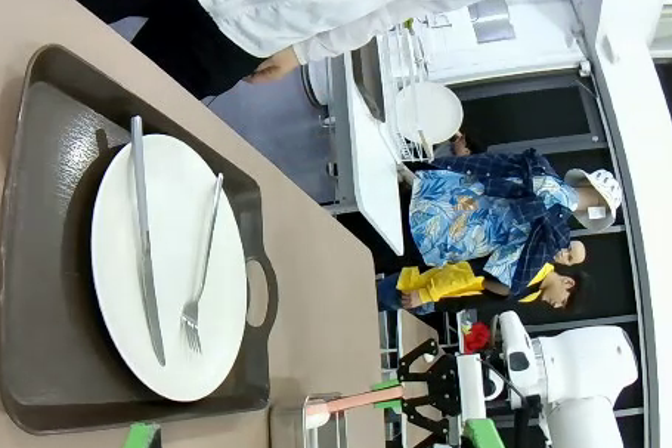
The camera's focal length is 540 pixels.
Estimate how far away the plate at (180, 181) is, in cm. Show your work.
True span: about 24.9 cm
Opposite edges: (147, 137), (190, 399)
Apparent span = sqrt((190 - 147)^2 + (399 - 137)^2) = 266 px
Distance from the camera = focal length * true span / apparent span = 540 * 24.9 / 266 = 50.5 cm
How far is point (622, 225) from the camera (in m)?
4.180
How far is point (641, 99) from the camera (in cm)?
394.6
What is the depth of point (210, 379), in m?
0.528
